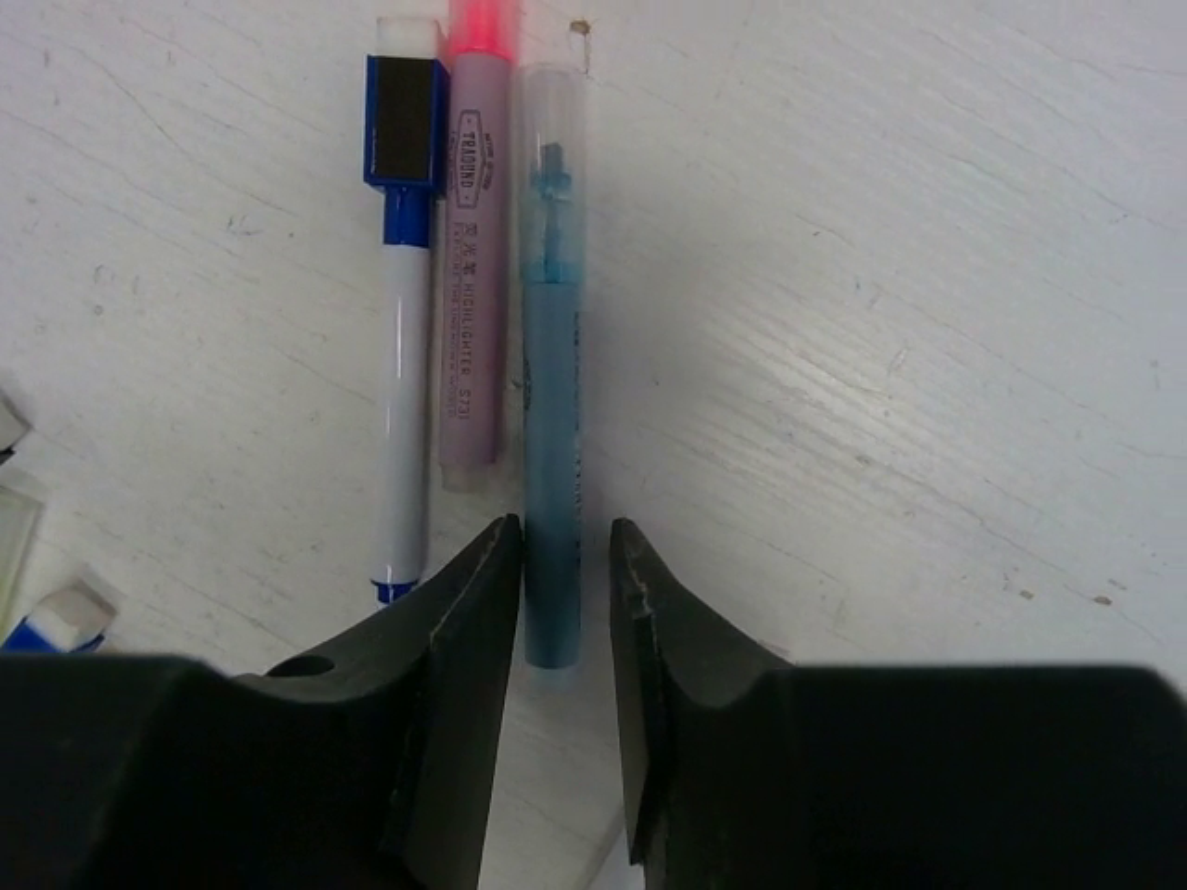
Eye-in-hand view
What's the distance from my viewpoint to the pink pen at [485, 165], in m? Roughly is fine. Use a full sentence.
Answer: The pink pen at [485, 165] sits 0.13 m from the camera.
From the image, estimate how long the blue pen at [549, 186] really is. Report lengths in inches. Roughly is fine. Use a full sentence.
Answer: The object referred to as the blue pen at [549, 186] is roughly 5 in long.
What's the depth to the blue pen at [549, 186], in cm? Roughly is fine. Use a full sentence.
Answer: The distance between the lens and the blue pen at [549, 186] is 14 cm.
